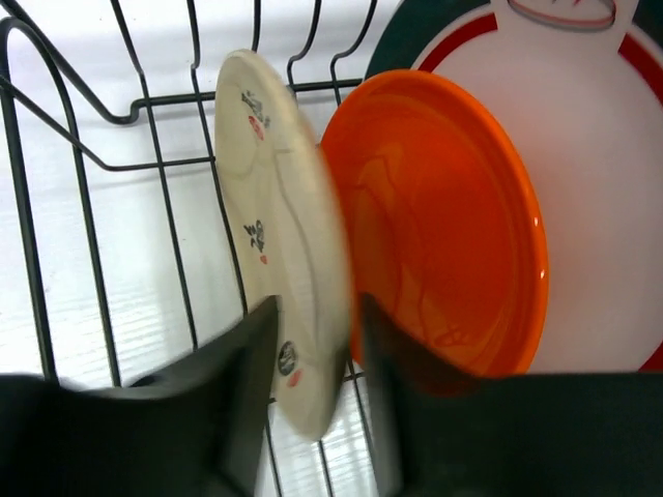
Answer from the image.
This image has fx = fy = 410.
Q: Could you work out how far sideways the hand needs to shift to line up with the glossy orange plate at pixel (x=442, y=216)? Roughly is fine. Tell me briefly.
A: Approximately 48 mm to the right.
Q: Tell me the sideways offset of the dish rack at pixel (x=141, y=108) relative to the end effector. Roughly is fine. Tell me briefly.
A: Just about 104 mm to the left.
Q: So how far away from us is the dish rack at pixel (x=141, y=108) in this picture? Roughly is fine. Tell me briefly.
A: Maybe 232 mm.
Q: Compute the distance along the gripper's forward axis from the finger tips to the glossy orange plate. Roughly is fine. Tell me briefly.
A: Looks like 32 mm.
